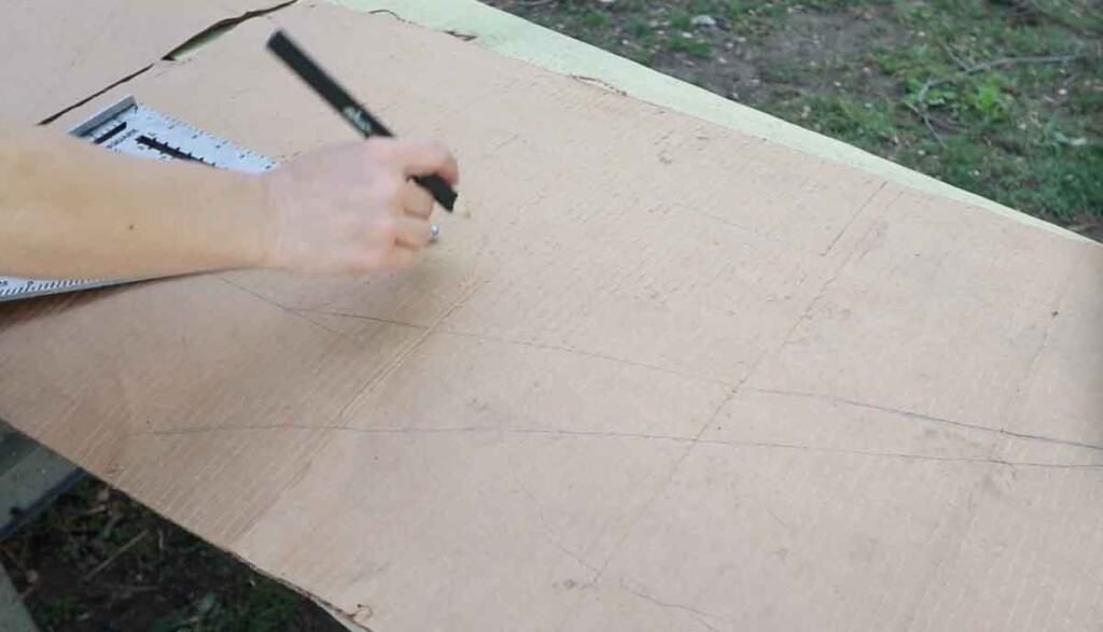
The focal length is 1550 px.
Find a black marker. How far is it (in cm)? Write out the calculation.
Position in the image: (348, 106)
Edges: (270, 38), (454, 206)
Size in pixels = √((454 - 270)² + (206 - 38)²) = 249 px
Real size ≈ 15.5 cm
Depth = focal length × real size / size in pixels = 1550 × 15.5 / 249 = 96.5 cm
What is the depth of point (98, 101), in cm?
110.4
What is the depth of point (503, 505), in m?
0.856
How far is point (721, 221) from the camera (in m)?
1.003
